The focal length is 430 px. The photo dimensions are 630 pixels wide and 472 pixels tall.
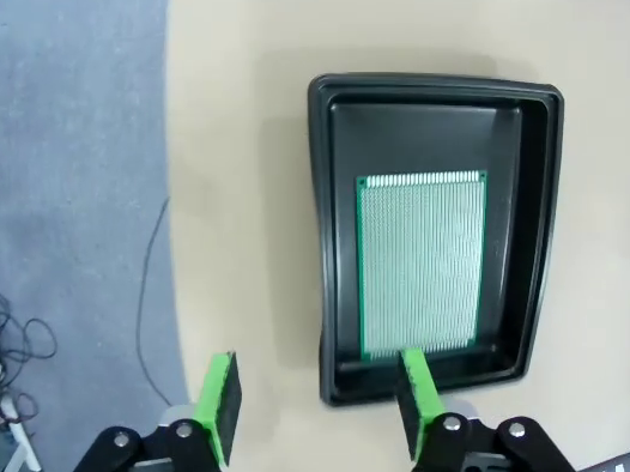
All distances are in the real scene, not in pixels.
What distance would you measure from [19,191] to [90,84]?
15.05 inches

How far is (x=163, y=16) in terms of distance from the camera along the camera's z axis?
3.160 ft

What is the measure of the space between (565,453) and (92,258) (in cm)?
120.0

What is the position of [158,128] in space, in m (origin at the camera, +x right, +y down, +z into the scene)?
(-0.407, -0.279, 1.050)

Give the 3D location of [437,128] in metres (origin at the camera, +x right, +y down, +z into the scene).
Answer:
(0.068, -0.059, 0.227)

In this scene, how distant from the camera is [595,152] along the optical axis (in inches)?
9.70

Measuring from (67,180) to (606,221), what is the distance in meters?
1.210

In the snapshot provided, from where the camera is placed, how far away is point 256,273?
0.249 m

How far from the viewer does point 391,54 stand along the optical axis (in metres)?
0.218

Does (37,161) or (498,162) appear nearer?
(498,162)

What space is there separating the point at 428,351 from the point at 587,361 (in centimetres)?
15.6

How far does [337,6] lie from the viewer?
20.8 centimetres

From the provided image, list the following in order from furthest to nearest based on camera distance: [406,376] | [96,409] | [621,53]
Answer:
[96,409] → [621,53] → [406,376]

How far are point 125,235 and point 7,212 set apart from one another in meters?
0.403

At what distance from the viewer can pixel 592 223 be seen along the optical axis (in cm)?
26.1

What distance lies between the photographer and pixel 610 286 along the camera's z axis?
0.279 m

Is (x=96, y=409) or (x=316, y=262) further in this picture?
(x=96, y=409)

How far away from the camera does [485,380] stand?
256 millimetres

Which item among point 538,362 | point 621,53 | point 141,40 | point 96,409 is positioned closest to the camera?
point 621,53

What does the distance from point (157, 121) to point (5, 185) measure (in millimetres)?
526

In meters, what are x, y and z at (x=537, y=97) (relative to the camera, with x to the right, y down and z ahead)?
(0.117, -0.073, 0.200)

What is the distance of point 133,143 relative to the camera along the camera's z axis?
3.450ft

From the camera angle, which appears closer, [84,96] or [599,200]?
[599,200]
